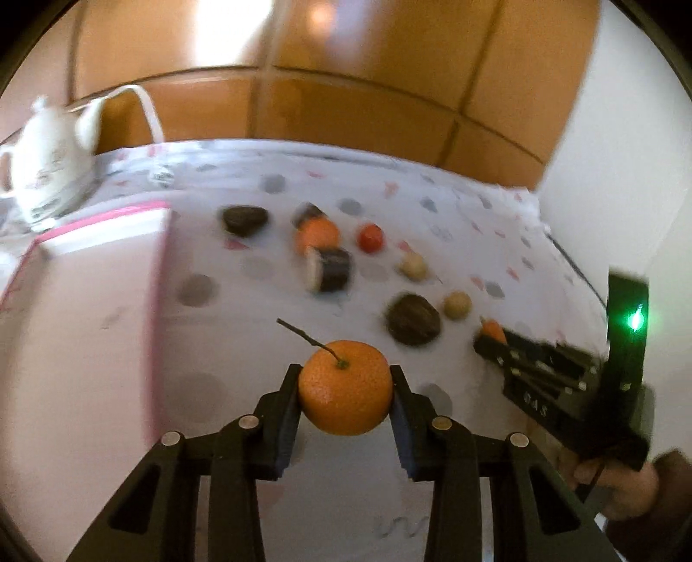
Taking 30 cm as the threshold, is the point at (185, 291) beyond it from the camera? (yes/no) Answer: no
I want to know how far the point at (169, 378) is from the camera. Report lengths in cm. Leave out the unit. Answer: 12.8
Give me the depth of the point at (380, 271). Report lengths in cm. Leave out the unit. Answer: 25.1
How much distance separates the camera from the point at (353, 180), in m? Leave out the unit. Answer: 0.326
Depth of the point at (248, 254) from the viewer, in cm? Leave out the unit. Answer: 21.8
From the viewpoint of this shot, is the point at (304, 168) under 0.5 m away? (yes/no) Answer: yes
